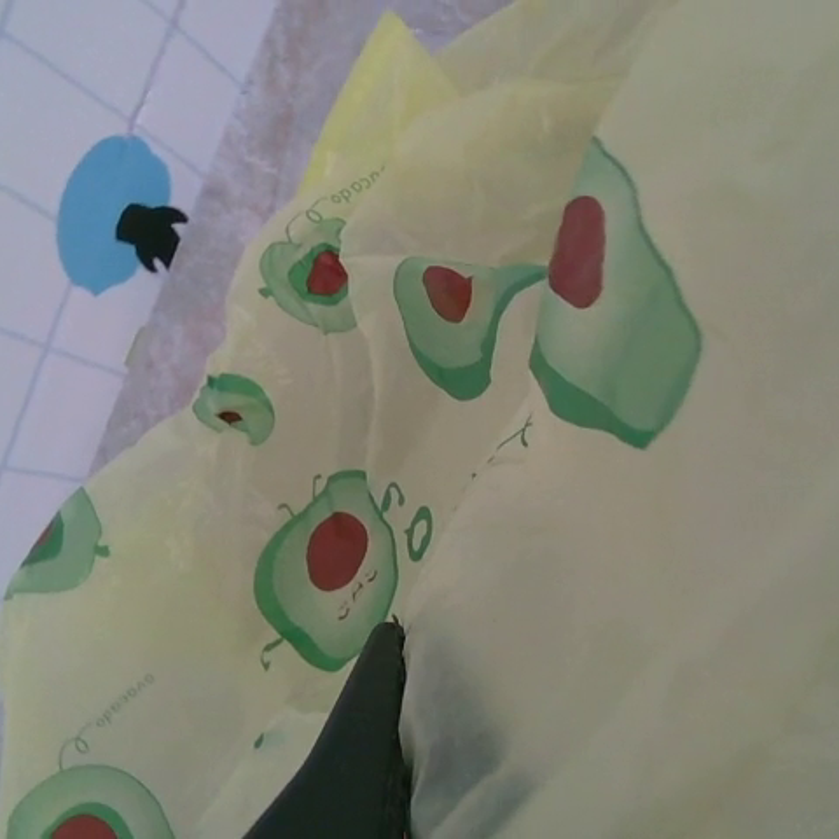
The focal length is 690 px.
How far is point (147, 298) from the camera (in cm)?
41.1
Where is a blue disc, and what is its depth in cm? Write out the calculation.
Position in the image: (114, 214)
Endpoints: (77, 285), (139, 139)
Size in the image = sqrt((139 - 77)^2 + (285 - 139)^2) = 159 px
Actual size ≈ 8.9 cm
Distance = focal length * actual size / size in the image = 690 * 8.9 / 159 = 38.6 cm
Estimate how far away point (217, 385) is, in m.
0.25
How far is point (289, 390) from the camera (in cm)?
24.0
